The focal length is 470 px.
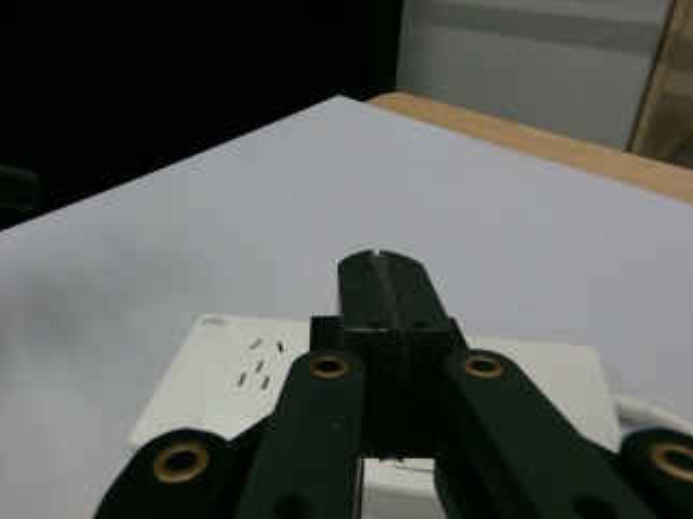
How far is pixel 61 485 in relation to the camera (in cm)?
22.1

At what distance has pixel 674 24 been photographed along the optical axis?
3.771 ft

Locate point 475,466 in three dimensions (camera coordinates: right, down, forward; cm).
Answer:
(1.7, 2.8, 6.3)

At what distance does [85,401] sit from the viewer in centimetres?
25.9

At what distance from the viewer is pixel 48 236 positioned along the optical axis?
0.40m

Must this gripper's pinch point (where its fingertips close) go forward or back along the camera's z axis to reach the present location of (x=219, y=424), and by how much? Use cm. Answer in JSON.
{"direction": "forward", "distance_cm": 10.0}

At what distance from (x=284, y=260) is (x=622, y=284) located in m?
0.22

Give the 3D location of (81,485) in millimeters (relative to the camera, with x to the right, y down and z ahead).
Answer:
(-127, 108, 220)

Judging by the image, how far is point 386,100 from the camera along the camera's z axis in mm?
630

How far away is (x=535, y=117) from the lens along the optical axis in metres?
1.46

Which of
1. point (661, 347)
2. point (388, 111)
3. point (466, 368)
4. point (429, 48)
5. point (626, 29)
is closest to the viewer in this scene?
point (466, 368)

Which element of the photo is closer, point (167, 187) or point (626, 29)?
point (167, 187)

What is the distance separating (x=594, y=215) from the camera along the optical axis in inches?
14.05

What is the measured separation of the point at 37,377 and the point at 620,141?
1.50 m

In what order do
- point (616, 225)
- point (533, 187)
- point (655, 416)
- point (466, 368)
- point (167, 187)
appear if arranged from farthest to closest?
point (167, 187) → point (533, 187) → point (616, 225) → point (655, 416) → point (466, 368)

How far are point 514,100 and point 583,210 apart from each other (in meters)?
1.25

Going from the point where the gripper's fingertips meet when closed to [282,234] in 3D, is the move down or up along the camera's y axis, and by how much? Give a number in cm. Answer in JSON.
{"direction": "up", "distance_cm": 2.6}

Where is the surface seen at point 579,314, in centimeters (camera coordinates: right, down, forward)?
(13.8, 3.3, 28.1)

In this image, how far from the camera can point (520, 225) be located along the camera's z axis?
35.5cm

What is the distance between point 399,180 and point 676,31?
1157mm

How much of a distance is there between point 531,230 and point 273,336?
0.21m

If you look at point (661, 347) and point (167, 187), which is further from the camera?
point (167, 187)

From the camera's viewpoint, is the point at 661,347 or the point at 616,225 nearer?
the point at 661,347

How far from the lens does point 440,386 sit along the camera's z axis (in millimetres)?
70

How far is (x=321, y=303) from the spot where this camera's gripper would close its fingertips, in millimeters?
195

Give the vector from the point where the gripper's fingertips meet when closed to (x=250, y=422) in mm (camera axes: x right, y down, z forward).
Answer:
(-50, 68, 100)

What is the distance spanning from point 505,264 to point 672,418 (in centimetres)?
13.3
